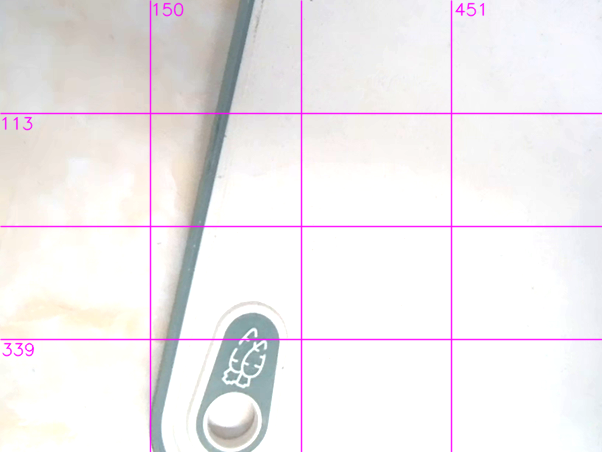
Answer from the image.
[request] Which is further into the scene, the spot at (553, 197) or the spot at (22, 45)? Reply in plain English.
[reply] The spot at (553, 197), by depth.
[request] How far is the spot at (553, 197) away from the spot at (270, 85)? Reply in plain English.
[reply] The distance is about 6.2 in.
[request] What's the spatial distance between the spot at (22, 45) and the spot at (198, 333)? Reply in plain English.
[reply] About 5.1 in apart.
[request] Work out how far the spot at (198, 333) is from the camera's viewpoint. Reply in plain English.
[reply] 8.5 in, roughly.
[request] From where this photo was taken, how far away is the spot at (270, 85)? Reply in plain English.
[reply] Its depth is about 8.6 in.
